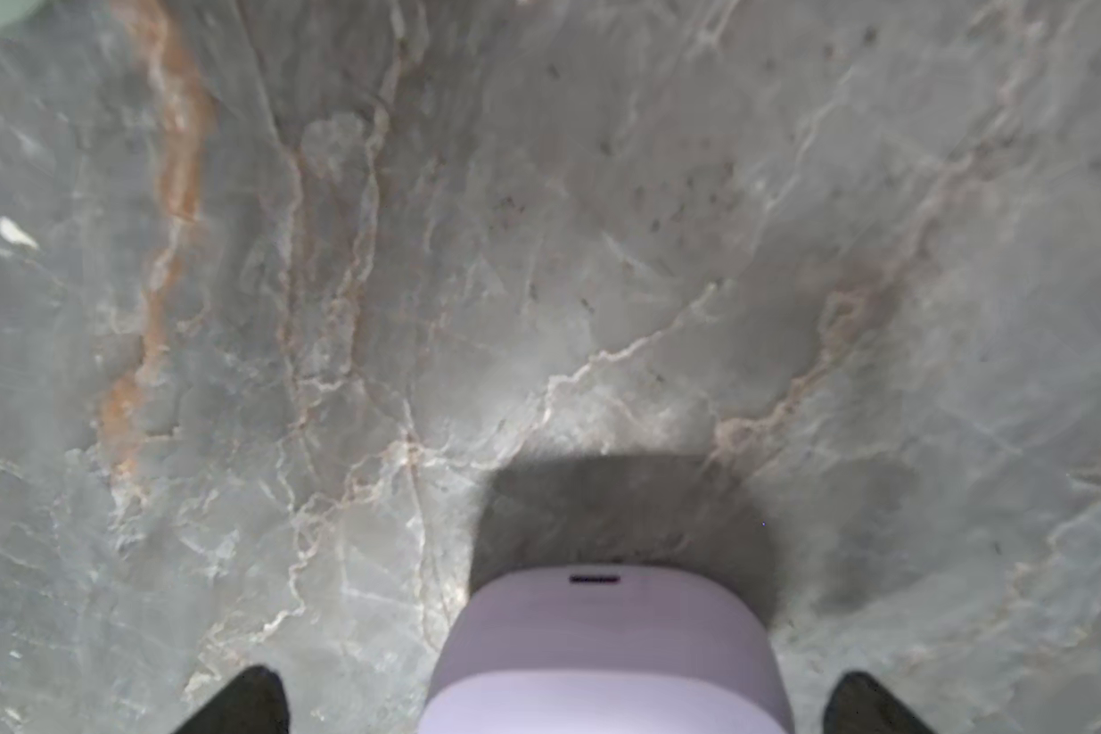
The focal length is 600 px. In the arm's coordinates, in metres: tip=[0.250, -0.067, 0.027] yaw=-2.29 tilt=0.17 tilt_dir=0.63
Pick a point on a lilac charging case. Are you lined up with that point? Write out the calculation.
Lilac charging case: pixel (604, 731)
Spot straight below the gripper: (553, 699)
Offset right in the picture ≈ 0.009 m
Offset up in the picture ≈ 0.001 m
Picture right, in the arm's axes = (cos(yaw), sin(yaw)) = (cos(-2.29), sin(-2.29)) = (-0.659, -0.752)
Picture up, in the arm's axes = (-sin(yaw), cos(yaw)) = (0.752, -0.659)
Move = offset right × picture right + offset up × picture up = 0.009 × (-0.659, -0.752) + 0.001 × (0.752, -0.659) = (-0.005, -0.007) m
New position = tip + move = (0.250, -0.067) + (-0.005, -0.007) = (0.245, -0.074) m
Length of the move = √((-0.005)² + (-0.007)²) = 0.009 m
Lined up (within 0.02 m)? 0.009 < 0.02, so yes
